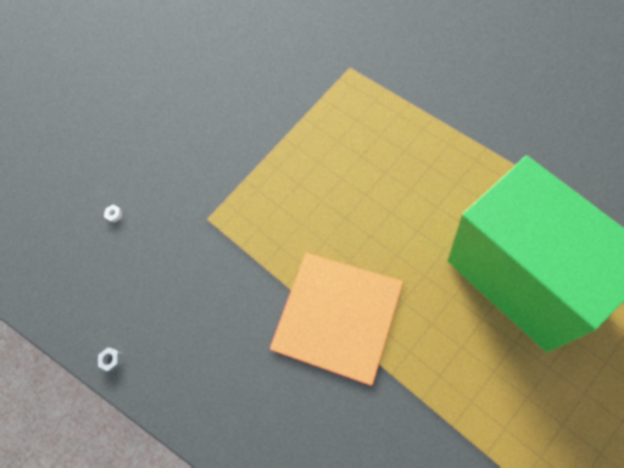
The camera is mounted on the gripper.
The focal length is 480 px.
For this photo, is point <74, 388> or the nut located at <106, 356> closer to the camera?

The nut located at <106, 356> sits closer.

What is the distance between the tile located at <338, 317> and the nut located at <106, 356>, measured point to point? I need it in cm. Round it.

About 20 cm.

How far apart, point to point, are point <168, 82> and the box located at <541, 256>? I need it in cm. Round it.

I get 41 cm.

